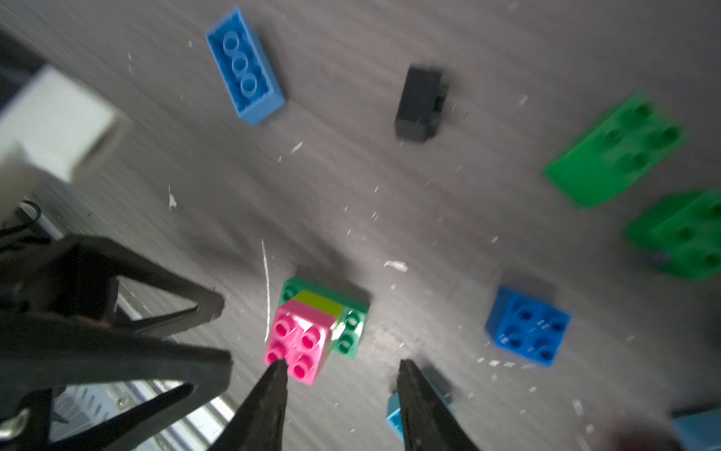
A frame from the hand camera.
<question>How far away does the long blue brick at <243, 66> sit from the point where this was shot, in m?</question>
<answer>Depth: 0.185 m.</answer>
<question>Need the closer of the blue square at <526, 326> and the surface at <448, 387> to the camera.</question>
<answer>The blue square at <526, 326> is closer to the camera.</answer>
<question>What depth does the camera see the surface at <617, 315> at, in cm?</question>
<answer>14.9 cm, roughly.</answer>
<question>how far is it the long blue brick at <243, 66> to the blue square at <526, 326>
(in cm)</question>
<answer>They're about 24.4 cm apart.</answer>
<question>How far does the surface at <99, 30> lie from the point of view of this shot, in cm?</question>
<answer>I'd estimate 24.0 cm.</answer>
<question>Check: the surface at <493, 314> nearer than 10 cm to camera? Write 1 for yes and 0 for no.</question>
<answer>0</answer>
